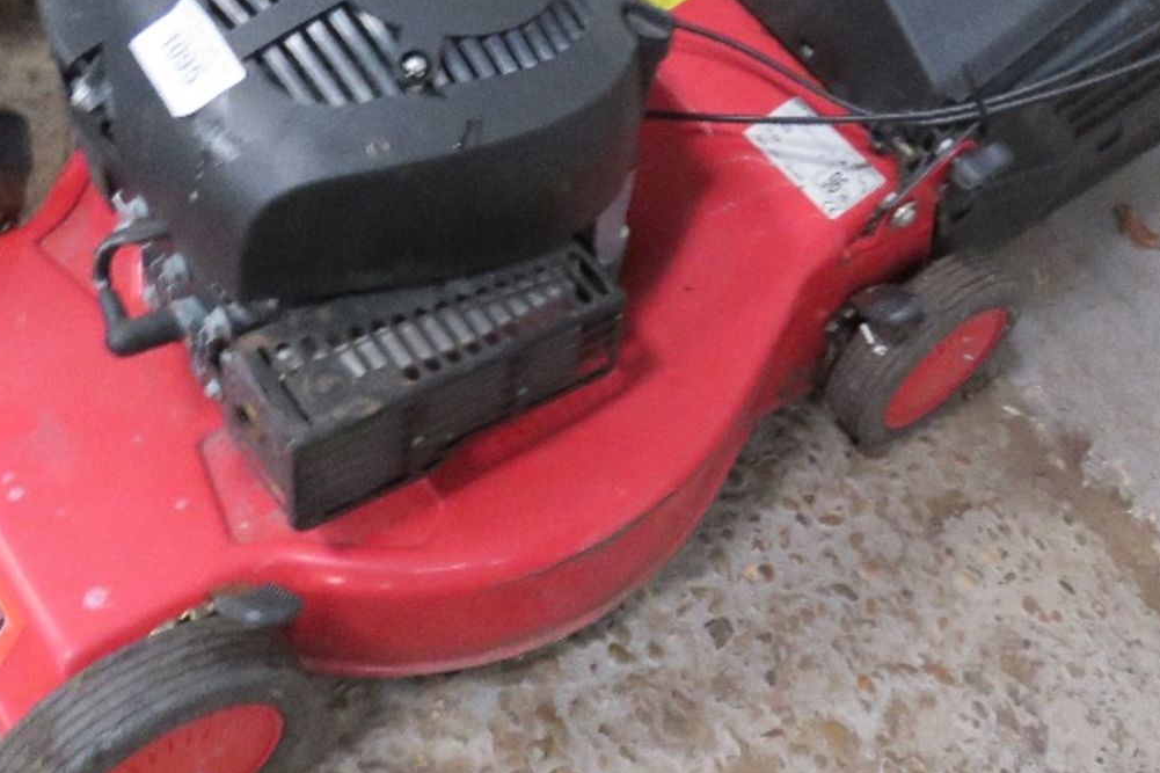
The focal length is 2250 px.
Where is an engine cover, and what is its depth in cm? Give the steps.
Location: (363, 84)
Opposite edges: (73, 102), (656, 62)
Size in pixels = √((656 − 73)² + (102 − 62)²) = 584 px
Actual size ≈ 27.4 cm
Depth = focal length × actual size ÷ size in pixels = 2250 × 27.4 ÷ 584 = 105.6 cm
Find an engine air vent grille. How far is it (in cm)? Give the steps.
Location: (411, 373)
Opposite edges: (238, 440), (625, 298)
Size in pixels = √((625 − 238)² + (440 − 298)²) = 412 px
Actual size ≈ 19.8 cm
Depth = focal length × actual size ÷ size in pixels = 2250 × 19.8 ÷ 412 = 108.1 cm
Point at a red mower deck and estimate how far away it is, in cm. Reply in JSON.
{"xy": [416, 567], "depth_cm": 115.6}
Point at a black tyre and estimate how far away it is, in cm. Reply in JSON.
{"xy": [148, 751], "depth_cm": 110.6}
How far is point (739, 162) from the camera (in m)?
1.303
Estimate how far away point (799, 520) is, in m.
1.435
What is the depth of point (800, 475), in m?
1.456
